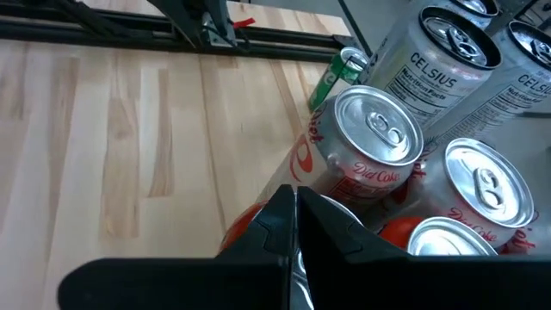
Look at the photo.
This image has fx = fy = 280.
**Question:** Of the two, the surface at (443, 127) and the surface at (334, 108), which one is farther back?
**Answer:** surface at (443, 127)

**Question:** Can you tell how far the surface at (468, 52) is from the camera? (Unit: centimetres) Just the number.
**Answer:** 15.8

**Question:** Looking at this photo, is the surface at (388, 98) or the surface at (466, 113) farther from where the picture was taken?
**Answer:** surface at (466, 113)

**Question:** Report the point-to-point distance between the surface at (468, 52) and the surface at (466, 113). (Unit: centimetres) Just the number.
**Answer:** 7.2

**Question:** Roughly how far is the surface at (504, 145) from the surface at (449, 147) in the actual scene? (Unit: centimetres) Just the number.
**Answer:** 247.6

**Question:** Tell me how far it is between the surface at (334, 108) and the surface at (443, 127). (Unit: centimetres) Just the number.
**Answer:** 13.4

